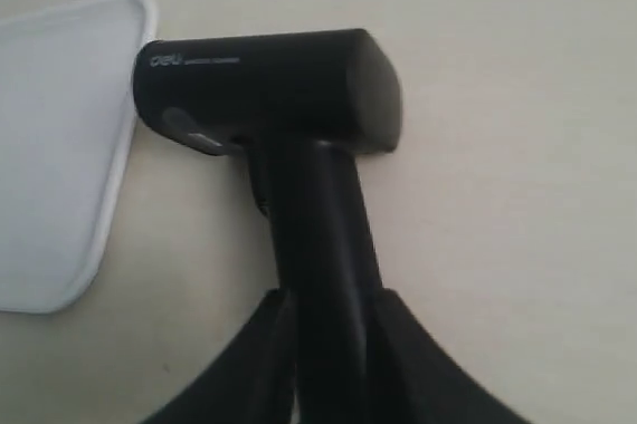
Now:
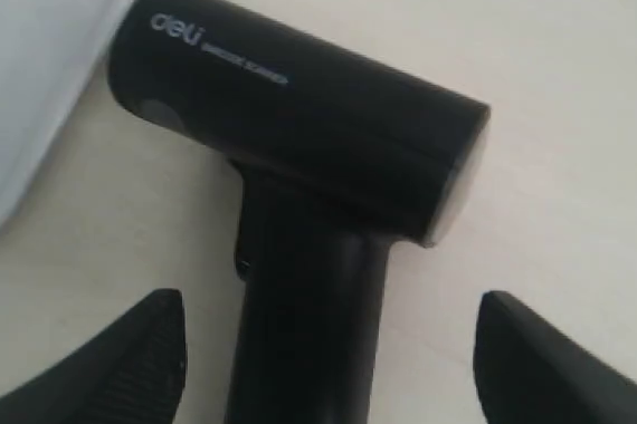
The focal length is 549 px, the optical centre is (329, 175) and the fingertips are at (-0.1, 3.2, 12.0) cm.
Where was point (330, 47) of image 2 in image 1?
[259, 36]
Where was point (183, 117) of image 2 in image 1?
[191, 113]
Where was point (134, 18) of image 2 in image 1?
[139, 66]
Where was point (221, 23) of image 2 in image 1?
[191, 47]
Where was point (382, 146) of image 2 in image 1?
[306, 71]
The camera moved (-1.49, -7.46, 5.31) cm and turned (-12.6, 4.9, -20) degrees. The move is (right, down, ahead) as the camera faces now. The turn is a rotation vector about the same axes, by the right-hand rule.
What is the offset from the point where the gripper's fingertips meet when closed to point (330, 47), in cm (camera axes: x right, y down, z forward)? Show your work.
In image 1: (259, 36)
Lens distortion: small
With the camera's turn undone = (259, 36) rotated by (12.6, -4.9, 20) degrees = (283, -129)
Disparity in y = -129 - 47 = -176 px
Pixels from centre = -129 - 175 = -304 px
Depth = (focal length * move down - pixels from centre * move ahead) / disparity = (549 * (-7.46) - (-304) * 5.31) / (-176) = (-4095.54 - (-1614.24)) / (-176) = -2481.3 / (-176) = 14.1 cm
Right of the camera = (x - centre x) * depth / focal length = (330 - 329) * 14.1 / 549 = 0.0 cm
Down from the camera = (y - centre y) * depth / focal length = (47 - 175) * 14.1 / 549 = -3.3 cm
Offset = (right, down, depth) - fingertips = (0.0, -3.3, 14.1) - (-0.1, 3.2, 12.0) = (0.1, -6.5, 2.1) cm
Between the fingers? no
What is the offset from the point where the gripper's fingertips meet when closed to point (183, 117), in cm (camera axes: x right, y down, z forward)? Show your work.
In image 1: (191, 113)
Lens distortion: small
With the camera's turn undone = (191, 113) rotated by (12.6, -4.9, 20) degrees = (185, -72)
Disparity in y = -72 - 117 = -189 px
Pixels from centre = -72 - 175 = -247 px
Depth = (focal length * move down - pixels from centre * move ahead) / disparity = (549 * (-7.46) - (-247) * 5.31) / (-189) = (-4095.54 - (-1311.57)) / (-189) = -2783.97 / (-189) = 14.7 cm
Right of the camera = (x - centre x) * depth / focal length = (183 - 329) * 14.7 / 549 = -3.9 cm
Down from the camera = (y - centre y) * depth / focal length = (117 - 175) * 14.7 / 549 = -1.6 cm
Offset = (right, down, depth) - fingertips = (-3.9, -1.6, 14.7) - (-0.1, 3.2, 12.0) = (-3.8, -4.8, 2.7) cm
Between the fingers? no
